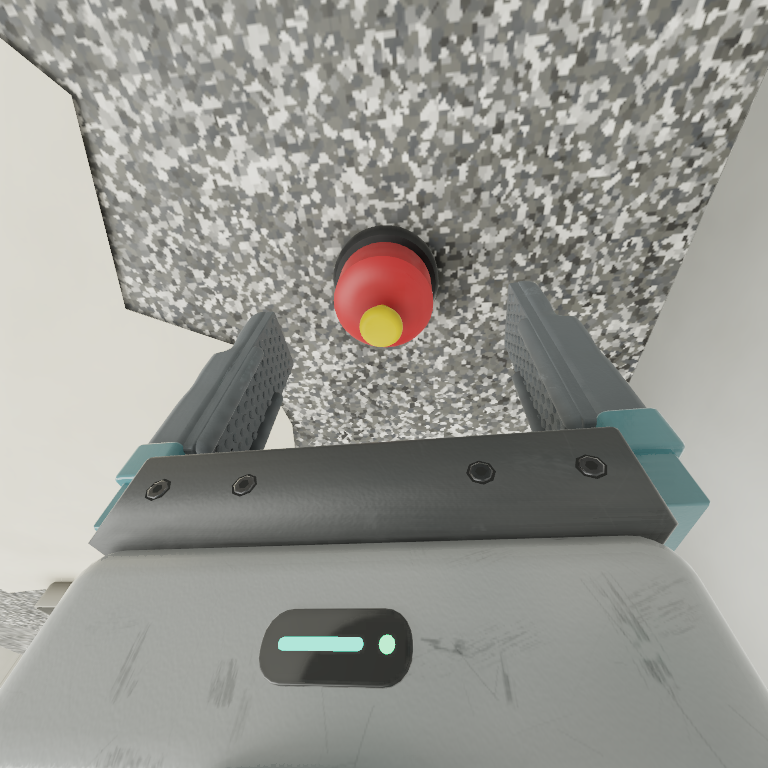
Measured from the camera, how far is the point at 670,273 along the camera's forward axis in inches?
8.59

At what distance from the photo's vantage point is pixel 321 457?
69 millimetres

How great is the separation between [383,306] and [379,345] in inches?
0.80

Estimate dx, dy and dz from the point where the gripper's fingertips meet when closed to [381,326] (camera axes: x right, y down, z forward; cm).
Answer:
(-0.4, -0.4, 2.5)

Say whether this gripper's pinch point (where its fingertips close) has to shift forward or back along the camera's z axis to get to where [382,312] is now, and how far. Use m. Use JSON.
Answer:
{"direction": "forward", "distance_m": 0.022}

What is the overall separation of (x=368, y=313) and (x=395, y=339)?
0.063 ft

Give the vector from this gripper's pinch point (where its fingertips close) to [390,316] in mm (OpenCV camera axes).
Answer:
(0, -9, 22)

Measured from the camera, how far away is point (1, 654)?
96.64 inches

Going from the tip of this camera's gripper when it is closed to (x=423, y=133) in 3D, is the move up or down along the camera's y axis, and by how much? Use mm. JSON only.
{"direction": "up", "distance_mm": 102}

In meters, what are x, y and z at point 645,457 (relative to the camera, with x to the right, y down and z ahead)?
(0.051, 0.014, 0.070)

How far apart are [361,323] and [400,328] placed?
20mm

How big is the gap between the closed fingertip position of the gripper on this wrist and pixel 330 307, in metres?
0.104

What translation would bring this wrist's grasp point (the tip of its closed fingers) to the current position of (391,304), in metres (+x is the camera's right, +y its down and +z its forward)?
(0.001, -0.019, 0.041)

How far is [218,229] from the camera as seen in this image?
0.214 m

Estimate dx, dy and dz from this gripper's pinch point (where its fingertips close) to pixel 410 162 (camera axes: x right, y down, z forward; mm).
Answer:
(11, -93, 36)

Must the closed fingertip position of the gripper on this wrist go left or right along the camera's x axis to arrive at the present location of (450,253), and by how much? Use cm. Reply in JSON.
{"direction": "right", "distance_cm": 3.8}

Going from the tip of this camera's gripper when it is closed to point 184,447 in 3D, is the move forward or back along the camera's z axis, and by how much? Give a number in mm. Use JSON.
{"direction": "back", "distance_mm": 60}

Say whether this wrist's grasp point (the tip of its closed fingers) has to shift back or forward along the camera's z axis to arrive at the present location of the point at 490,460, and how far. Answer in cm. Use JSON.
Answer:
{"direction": "back", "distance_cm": 8.9}

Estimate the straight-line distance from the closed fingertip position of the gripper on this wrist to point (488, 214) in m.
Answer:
0.104

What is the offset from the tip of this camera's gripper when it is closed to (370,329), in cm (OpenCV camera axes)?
(-1.0, -0.3, 2.7)
